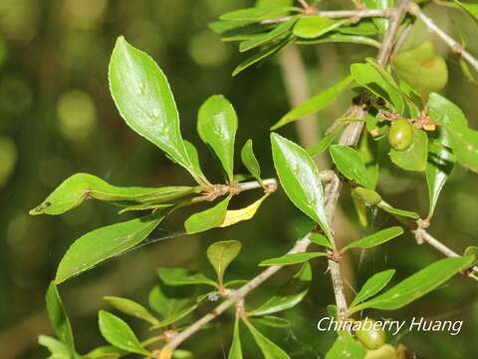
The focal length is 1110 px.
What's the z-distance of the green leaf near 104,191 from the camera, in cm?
The distance from the camera to the green leaf near 104,191 is 25.4 centimetres.
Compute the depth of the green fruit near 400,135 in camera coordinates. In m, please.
The green fruit near 400,135 appears at a camera distance of 0.244 metres.
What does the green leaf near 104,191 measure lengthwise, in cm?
Physically, the green leaf near 104,191 is about 3.8 centimetres in length.
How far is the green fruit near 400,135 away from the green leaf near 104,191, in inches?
The real-world distance between the green fruit near 400,135 and the green leaf near 104,191 is approximately 2.7 inches.
